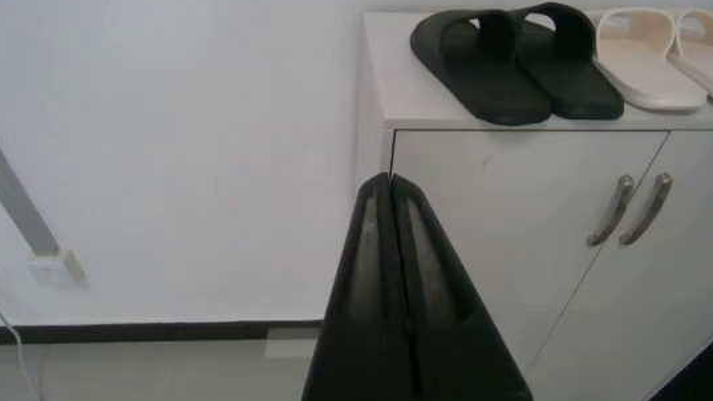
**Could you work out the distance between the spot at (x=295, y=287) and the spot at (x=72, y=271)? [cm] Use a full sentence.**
The distance separating the spot at (x=295, y=287) and the spot at (x=72, y=271) is roughly 33.0 centimeters.

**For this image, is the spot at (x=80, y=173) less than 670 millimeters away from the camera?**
Yes.

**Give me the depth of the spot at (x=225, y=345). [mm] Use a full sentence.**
From the viewpoint of this photo, the spot at (x=225, y=345) is 770 millimeters away.

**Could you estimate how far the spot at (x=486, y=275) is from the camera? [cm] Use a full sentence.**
In camera coordinates, the spot at (x=486, y=275) has a depth of 38.0 centimeters.

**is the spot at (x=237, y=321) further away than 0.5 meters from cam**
Yes.

